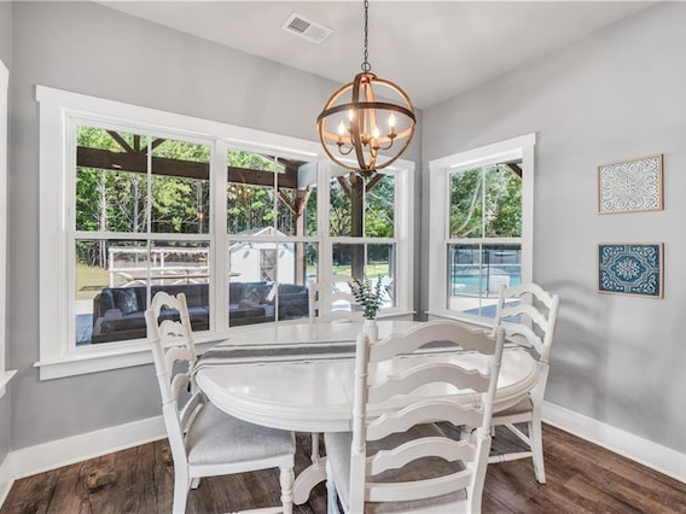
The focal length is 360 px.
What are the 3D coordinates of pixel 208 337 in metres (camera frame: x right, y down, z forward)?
(-0.98, 0.59, 2.64)

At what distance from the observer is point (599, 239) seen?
94.4 inches

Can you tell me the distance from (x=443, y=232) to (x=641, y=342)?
1.86m

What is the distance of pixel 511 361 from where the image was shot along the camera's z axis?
1.73m

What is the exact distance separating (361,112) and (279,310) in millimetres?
1801

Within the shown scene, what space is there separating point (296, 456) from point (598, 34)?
11.2 ft

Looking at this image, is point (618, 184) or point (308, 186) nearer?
point (618, 184)

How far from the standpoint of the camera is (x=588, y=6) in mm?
2186

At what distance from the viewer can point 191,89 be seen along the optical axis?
8.38 ft

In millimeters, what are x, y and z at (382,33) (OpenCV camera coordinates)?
(274, -1554, 2487)

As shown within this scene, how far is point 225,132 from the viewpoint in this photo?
2.67 m

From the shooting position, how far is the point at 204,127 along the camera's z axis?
8.49ft

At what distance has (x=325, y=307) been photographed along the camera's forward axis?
290cm

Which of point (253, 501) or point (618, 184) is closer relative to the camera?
point (253, 501)

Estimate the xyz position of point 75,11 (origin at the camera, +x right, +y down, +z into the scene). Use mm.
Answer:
(-1595, -1467, 2178)

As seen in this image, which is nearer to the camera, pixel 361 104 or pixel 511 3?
pixel 361 104

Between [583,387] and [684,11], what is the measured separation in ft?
7.86

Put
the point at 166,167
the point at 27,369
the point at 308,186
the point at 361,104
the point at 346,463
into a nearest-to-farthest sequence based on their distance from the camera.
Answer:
the point at 346,463
the point at 361,104
the point at 27,369
the point at 166,167
the point at 308,186

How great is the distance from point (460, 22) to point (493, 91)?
3.00 ft

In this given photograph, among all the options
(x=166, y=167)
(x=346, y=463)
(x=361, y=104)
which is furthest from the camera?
(x=166, y=167)

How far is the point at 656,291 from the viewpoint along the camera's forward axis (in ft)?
7.02

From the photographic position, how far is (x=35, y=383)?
6.89 feet

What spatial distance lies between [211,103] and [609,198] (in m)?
2.83
